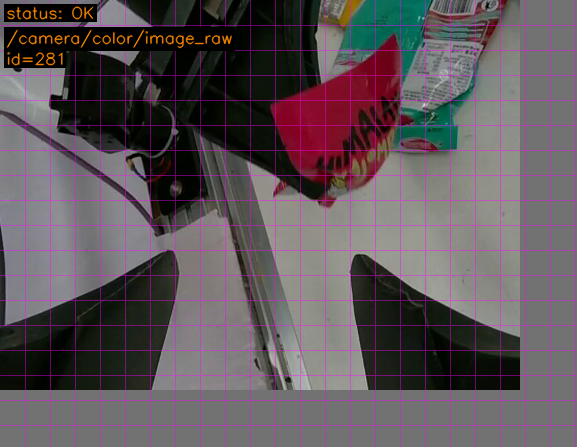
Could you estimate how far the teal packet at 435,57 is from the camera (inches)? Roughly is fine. 13 inches
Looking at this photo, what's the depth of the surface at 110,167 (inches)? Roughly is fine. 24 inches
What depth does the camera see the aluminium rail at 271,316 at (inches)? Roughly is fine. 16 inches
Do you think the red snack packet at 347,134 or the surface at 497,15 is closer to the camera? The red snack packet at 347,134
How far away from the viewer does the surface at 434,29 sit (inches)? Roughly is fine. 13 inches
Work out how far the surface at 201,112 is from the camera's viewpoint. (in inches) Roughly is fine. 8 inches
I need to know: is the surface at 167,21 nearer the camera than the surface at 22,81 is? Yes
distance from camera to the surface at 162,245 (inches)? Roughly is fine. 20 inches
